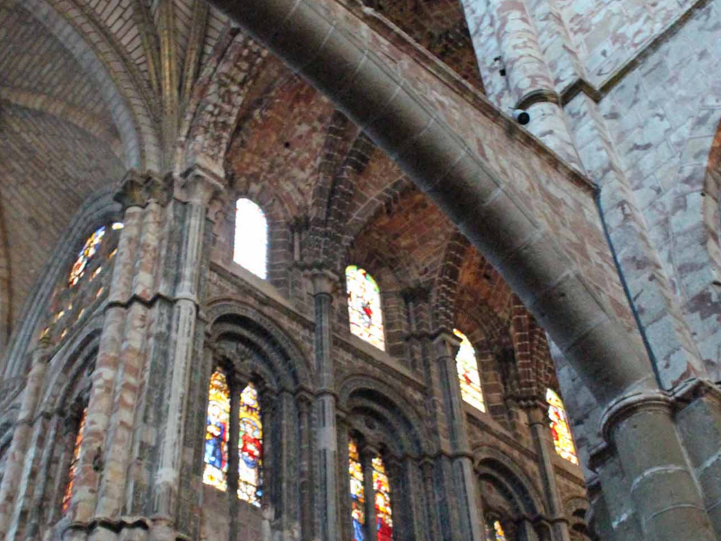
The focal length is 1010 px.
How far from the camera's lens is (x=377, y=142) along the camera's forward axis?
5.38m

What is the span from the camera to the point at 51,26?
12.6 meters

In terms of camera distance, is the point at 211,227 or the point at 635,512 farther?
the point at 211,227

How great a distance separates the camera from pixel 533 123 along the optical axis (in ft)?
20.9

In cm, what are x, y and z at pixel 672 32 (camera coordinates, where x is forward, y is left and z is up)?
(621, -190, 144)

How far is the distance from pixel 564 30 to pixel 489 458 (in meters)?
7.44

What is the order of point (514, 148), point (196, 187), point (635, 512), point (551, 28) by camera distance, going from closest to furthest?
1. point (635, 512)
2. point (514, 148)
3. point (551, 28)
4. point (196, 187)

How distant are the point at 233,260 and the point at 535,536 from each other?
521 cm

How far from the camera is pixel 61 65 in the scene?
13276 millimetres

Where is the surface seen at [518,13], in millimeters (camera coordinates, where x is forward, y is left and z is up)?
(7261, -1121, 1831)

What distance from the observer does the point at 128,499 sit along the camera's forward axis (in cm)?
864

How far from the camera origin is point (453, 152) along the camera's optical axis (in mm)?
5148

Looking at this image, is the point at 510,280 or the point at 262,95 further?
the point at 262,95

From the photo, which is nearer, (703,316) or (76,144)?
(703,316)

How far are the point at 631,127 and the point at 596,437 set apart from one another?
83.9 inches

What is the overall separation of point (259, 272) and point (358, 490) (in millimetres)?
3149

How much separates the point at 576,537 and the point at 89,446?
23.5 feet

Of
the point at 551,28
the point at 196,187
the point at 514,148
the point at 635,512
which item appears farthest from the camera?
the point at 196,187

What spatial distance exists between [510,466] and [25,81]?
8278 mm

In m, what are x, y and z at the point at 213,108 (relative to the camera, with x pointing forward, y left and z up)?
(12.94, 1.87, 2.07)

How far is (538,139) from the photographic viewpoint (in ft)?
18.9

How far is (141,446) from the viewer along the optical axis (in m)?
9.15

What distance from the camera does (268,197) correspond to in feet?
46.0
